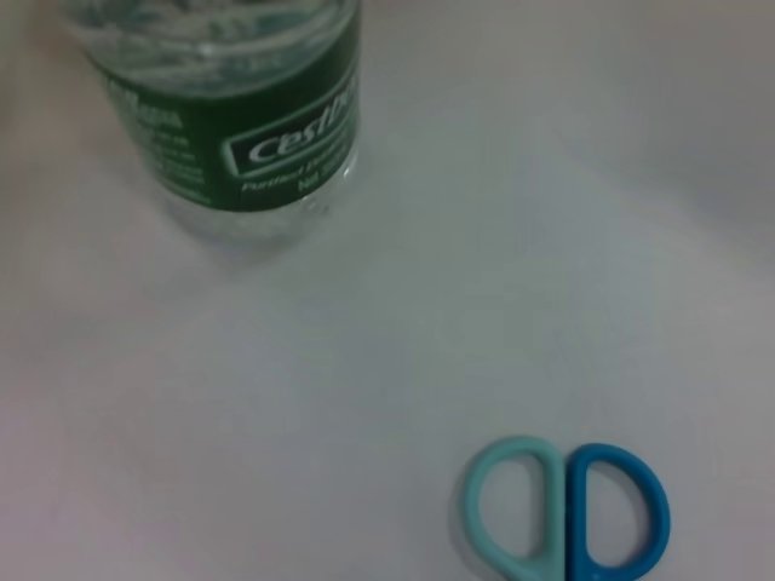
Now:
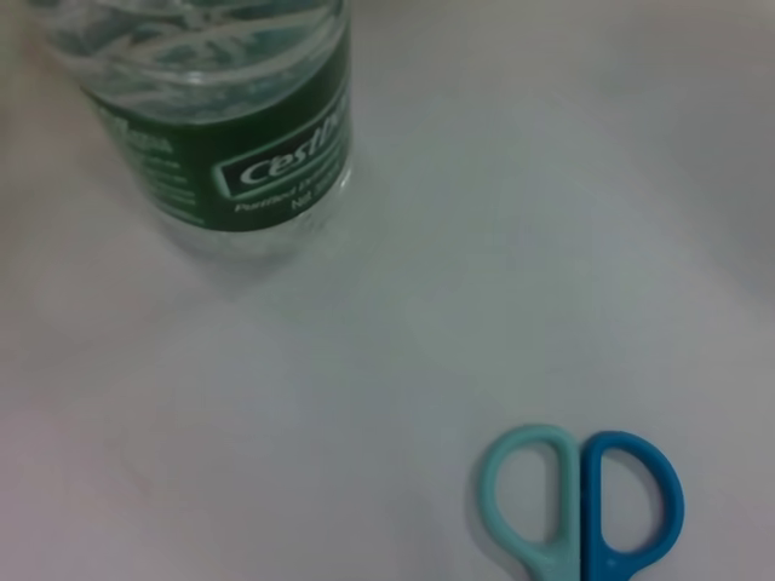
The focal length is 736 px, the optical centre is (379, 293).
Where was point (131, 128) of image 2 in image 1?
[141, 102]
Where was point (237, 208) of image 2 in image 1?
[245, 187]
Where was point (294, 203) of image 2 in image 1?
[301, 184]
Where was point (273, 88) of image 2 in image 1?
[283, 62]
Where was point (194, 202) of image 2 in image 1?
[201, 180]
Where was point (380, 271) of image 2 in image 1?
[385, 255]
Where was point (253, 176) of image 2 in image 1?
[262, 153]
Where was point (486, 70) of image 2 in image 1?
[493, 57]
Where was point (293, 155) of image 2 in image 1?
[302, 133]
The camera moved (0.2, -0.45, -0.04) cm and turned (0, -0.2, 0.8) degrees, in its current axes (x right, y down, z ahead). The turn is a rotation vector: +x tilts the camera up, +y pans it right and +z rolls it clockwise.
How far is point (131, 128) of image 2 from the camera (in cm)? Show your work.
Same point in image 1: (141, 102)
Lens distortion: small
Corrected for the turn = (141, 102) rotated by (0, 0.2, -0.8) degrees = (141, 106)
Shift in y = 106 − 128 = -22 px
Pixels from centre = 106 − 293 = -187 px
Depth = (focal length × move down − pixels from centre × move ahead) / shift = (736 × (-0.45) − (-187) × (-0.04)) / (-22) = (-331.2 − 7.48) / (-22) = -338.68 / (-22) = 15.4 cm
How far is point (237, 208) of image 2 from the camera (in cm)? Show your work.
Same point in image 1: (245, 187)
Lens distortion: small
Corrected for the turn = (245, 187) rotated by (0, 0.2, -0.8) degrees = (246, 189)
Shift in y = 189 − 208 = -19 px
Pixels from centre = 189 − 293 = -104 px
Depth = (focal length × move down − pixels from centre × move ahead) / shift = (736 × (-0.45) − (-104) × (-0.04)) / (-19) = (-331.2 − 4.16) / (-19) = -335.36 / (-19) = 17.7 cm
